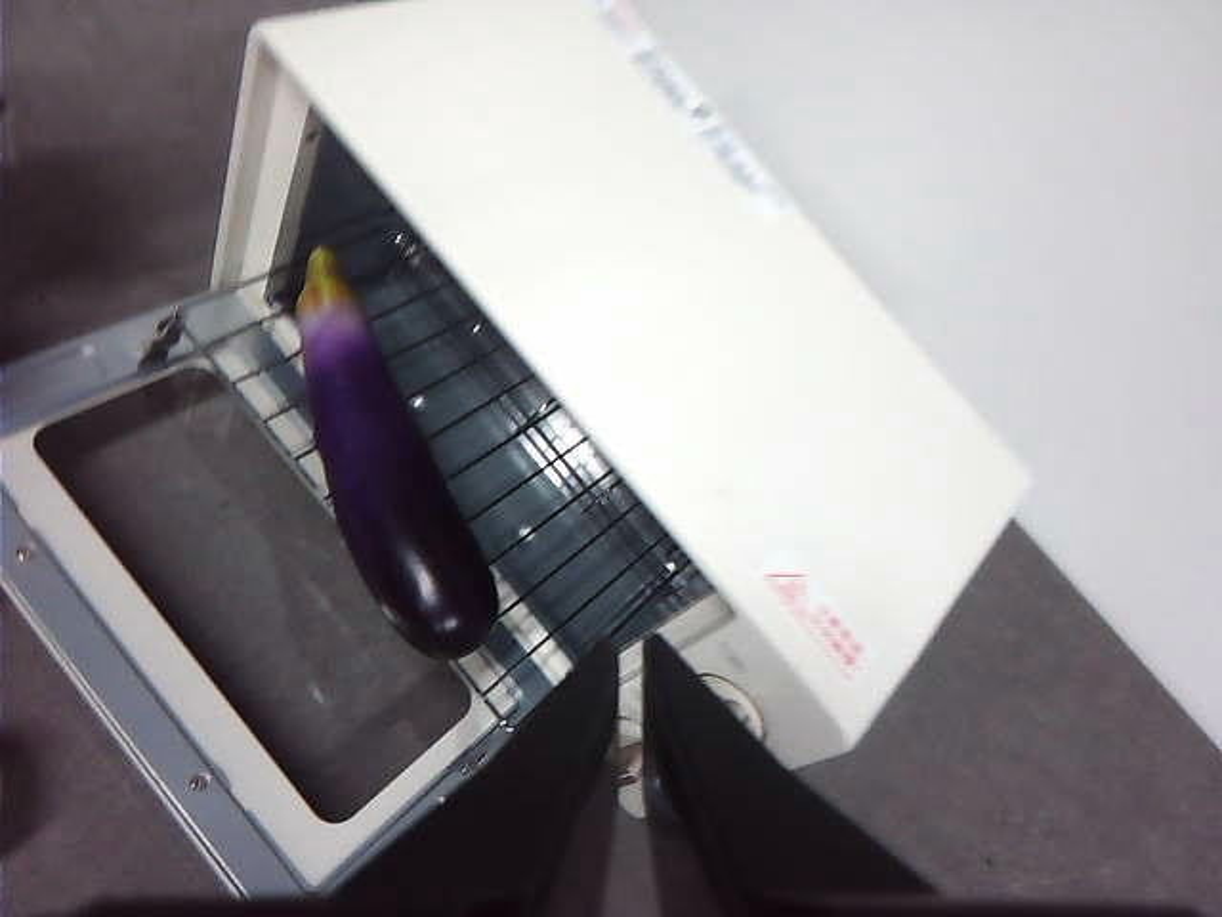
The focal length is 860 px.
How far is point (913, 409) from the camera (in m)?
0.42
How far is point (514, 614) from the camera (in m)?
0.44
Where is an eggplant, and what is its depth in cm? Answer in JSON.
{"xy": [388, 478], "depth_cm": 35.7}
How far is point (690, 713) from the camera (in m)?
0.09
